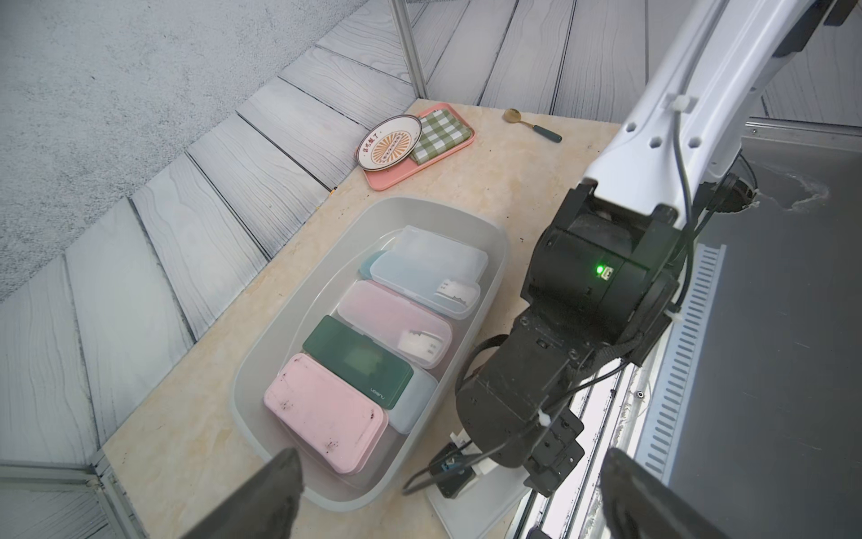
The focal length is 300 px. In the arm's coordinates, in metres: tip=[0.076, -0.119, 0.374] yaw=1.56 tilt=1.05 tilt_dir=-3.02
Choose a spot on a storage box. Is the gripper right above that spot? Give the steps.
Storage box: at (495, 234)
Spot straight below the gripper: (501, 479)
Error right in the image ≈ 0.031 m
Error up in the image ≈ 0.332 m
Image right, in the arm's axes = (cos(yaw), sin(yaw)) = (cos(1.56), sin(1.56)) = (0.011, 1.000)
Image up, in the arm's axes = (-sin(yaw), cos(yaw)) = (-1.000, 0.011)
Move = error right * image right + error up * image up = 0.031 * (0.011, 1.000) + 0.332 * (-1.000, 0.011) = (-0.332, 0.035) m
Target = tip + move = (0.076, -0.119) + (-0.332, 0.035) = (-0.256, -0.084) m
Length of the move = sqrt((-0.332)^2 + 0.035^2) = 0.334 m
Lined up (within 0.02 m)? 0.334 >= 0.02, so no
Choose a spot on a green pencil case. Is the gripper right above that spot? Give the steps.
Green pencil case: at (359, 362)
Spot straight below the gripper: (501, 479)
Error right in the image ≈ -0.197 m
Error up in the image ≈ 0.145 m
Image right, in the arm's axes = (cos(yaw), sin(yaw)) = (cos(1.56), sin(1.56)) = (0.011, 1.000)
Image up, in the arm's axes = (-sin(yaw), cos(yaw)) = (-1.000, 0.011)
Move = error right * image right + error up * image up = -0.197 * (0.011, 1.000) + 0.145 * (-1.000, 0.011) = (-0.147, -0.195) m
Target = tip + move = (0.076, -0.119) + (-0.147, -0.195) = (-0.071, -0.314) m
Length of the move = sqrt((-0.147)^2 + (-0.195)^2) = 0.244 m
Lined up (within 0.02 m)? 0.244 >= 0.02, so no
